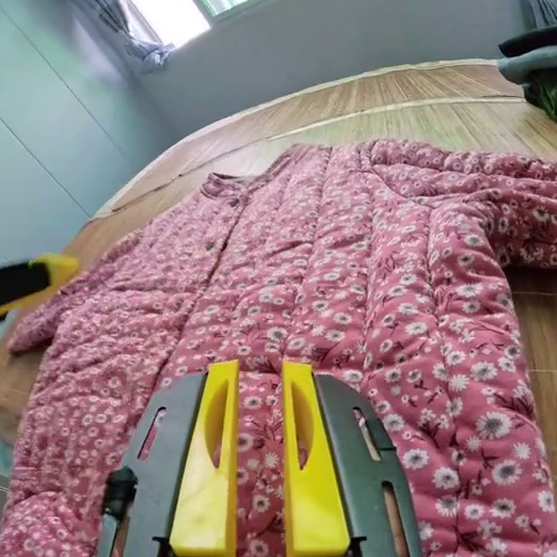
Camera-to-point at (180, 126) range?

216.8cm.

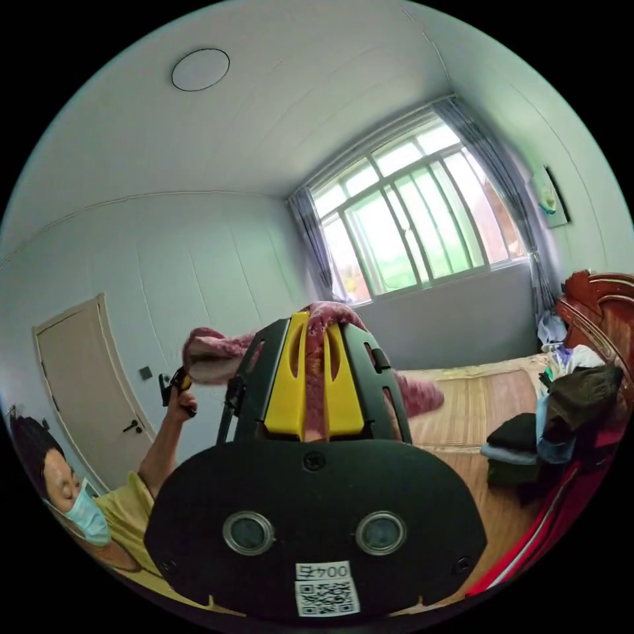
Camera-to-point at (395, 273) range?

211.5cm.

